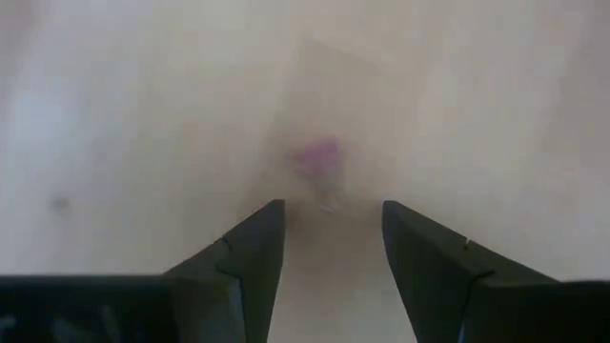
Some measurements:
<question>From this vantage point, how far off is the point at <151, 228>? (Unit: mm) Format: JSON</question>
<answer>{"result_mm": 106}</answer>
<question>What's the depth to the point at <375, 292>? (Unit: mm) Format: JSON</question>
<answer>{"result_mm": 106}</answer>
<question>Give an estimate of the distance between the point at <557, 119> and the point at <375, 292>. (Unit: mm) Format: JSON</question>
<answer>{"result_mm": 87}</answer>
<question>Along the viewing direction, how far away is the point at <266, 293>? (Unit: mm) Format: JSON</question>
<answer>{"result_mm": 83}</answer>
